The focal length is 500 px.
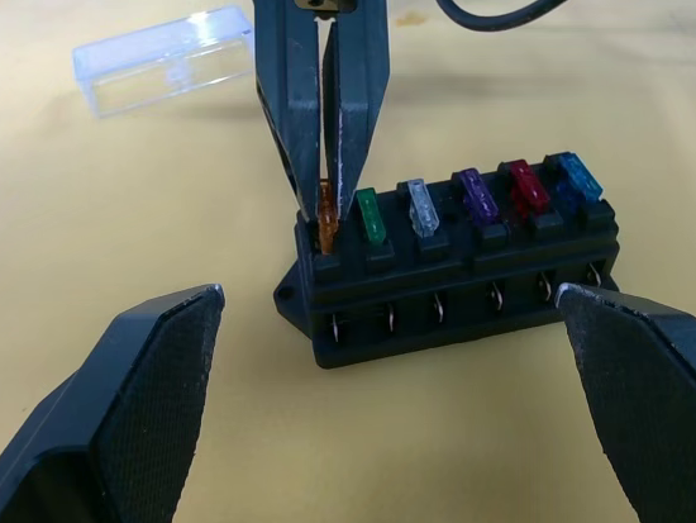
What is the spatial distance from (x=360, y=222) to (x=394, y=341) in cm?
3.7

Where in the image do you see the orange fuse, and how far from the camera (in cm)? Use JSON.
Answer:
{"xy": [327, 226], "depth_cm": 14.0}

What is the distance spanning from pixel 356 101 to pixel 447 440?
92 millimetres

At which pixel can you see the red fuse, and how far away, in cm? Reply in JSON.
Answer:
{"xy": [527, 185], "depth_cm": 15.0}

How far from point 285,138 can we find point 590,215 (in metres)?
0.09

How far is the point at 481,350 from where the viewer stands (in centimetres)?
15.4

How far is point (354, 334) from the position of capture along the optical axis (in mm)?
150

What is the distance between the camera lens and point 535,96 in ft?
0.76

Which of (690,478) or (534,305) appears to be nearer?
(690,478)

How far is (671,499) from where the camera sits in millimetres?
69

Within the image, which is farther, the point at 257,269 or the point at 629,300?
the point at 257,269

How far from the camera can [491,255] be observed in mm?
144

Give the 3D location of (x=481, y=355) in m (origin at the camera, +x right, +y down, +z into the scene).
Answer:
(0.041, 0.029, 0.152)

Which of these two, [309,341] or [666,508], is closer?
[666,508]

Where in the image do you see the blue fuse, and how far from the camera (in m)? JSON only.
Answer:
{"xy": [571, 179], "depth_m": 0.151}

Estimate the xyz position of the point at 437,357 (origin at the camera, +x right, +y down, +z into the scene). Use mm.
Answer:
(27, 30, 153)

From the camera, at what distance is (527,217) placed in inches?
5.86

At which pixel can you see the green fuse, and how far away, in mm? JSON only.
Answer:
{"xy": [371, 217], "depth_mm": 146}

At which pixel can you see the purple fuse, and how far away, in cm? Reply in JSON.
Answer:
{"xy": [478, 196], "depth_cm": 14.9}

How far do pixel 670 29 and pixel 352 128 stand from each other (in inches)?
9.16

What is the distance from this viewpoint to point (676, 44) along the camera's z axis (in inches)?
9.98

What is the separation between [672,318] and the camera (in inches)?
2.97

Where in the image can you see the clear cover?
(167,61)
